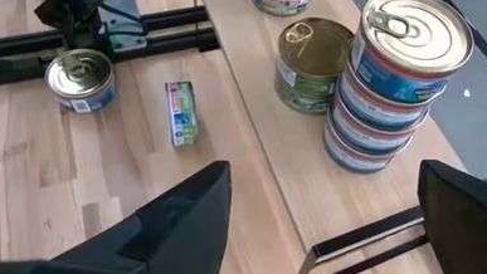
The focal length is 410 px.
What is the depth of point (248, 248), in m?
0.501
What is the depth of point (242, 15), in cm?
52.5
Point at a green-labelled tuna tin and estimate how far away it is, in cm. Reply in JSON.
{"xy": [316, 39], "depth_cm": 43.0}
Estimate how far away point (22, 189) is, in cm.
50.1
